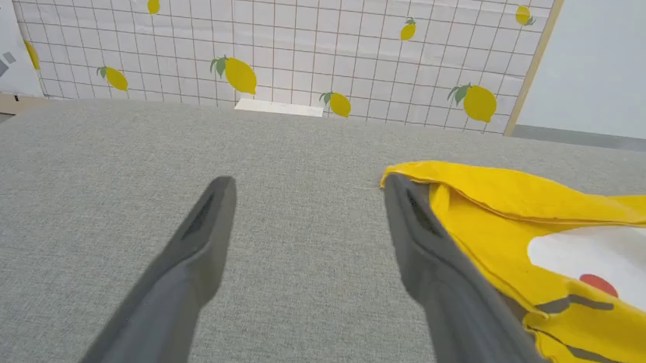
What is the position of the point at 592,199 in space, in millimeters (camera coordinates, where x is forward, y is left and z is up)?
(307, -209, -14)

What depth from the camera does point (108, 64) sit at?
0.92 m

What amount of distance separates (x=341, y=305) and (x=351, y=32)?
2.440 ft

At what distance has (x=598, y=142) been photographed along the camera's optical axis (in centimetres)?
115.5

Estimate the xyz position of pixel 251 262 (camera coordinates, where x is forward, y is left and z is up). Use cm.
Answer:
(24.5, 4.7, -5.2)

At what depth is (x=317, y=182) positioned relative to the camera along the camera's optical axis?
0.32 meters

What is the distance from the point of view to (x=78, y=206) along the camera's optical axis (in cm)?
27.4

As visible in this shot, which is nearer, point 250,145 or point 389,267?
point 389,267

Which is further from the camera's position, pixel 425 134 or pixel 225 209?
pixel 425 134

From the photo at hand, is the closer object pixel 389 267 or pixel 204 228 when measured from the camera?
pixel 204 228

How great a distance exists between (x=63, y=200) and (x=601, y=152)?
541 mm

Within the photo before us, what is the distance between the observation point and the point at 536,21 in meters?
0.81

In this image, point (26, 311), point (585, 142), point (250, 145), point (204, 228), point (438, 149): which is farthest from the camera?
point (585, 142)

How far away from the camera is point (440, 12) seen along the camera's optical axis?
0.81 metres

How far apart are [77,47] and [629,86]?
146.9 centimetres

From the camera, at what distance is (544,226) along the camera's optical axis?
0.965 feet

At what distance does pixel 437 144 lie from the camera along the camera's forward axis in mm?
408

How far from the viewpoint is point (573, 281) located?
0.23 meters

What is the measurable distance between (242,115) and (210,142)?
0.273ft

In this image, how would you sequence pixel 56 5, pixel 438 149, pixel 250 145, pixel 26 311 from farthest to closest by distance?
1. pixel 56 5
2. pixel 438 149
3. pixel 250 145
4. pixel 26 311

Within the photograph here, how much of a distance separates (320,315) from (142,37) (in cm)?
89.4

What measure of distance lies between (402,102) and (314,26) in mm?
280

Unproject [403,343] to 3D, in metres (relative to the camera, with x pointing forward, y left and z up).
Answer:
(0.214, -0.043, -0.088)
